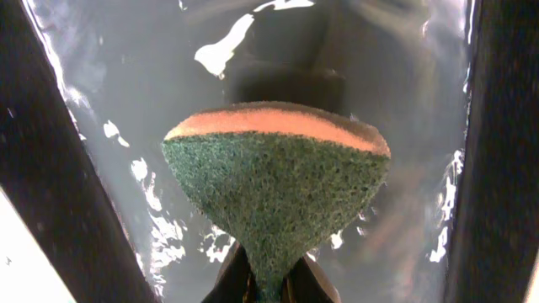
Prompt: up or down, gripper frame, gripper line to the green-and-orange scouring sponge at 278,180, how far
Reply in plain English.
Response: I'd say 3.7 centimeters up.

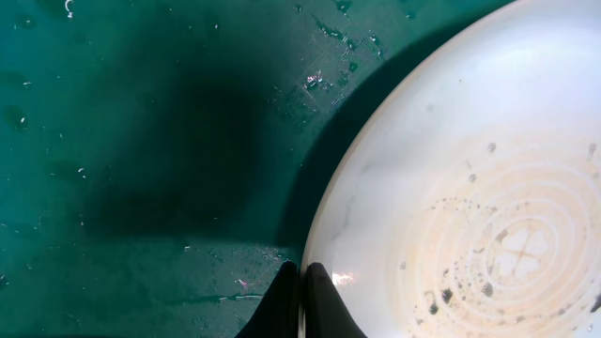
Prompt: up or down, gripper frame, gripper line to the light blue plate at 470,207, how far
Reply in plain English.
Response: I'd say 0.9 centimeters up.

